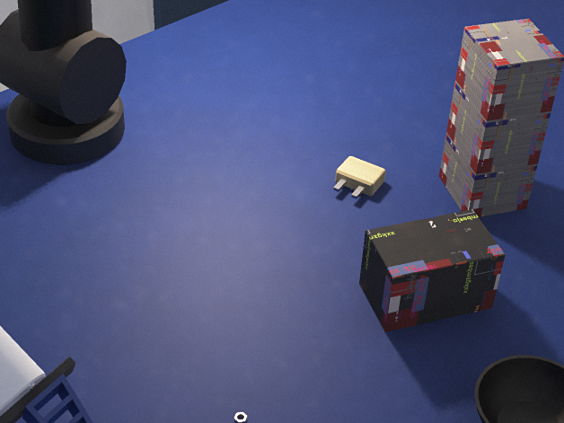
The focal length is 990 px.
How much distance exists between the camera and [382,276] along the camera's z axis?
0.899 m

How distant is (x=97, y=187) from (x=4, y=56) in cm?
17.1

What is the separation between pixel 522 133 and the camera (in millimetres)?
986

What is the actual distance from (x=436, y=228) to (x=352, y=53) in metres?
0.432

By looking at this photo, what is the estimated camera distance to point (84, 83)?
1046mm

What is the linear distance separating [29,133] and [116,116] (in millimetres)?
98

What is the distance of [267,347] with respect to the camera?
902 mm

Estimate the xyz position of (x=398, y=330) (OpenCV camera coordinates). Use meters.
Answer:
(0.109, 0.112, 0.922)

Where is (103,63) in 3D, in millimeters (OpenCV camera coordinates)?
(-192, -159, 1058)

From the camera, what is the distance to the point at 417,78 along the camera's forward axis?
1250 mm

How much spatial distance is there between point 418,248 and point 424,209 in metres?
0.159

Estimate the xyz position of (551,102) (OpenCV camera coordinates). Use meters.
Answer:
(0.265, -0.107, 0.971)

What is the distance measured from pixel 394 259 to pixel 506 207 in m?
0.216

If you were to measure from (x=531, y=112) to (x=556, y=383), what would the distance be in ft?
0.894

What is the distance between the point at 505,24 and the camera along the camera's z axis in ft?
3.213

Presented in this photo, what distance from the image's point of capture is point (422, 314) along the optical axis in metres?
0.920

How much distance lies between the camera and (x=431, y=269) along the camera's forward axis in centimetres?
88.3

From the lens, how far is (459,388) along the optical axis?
2.862 ft
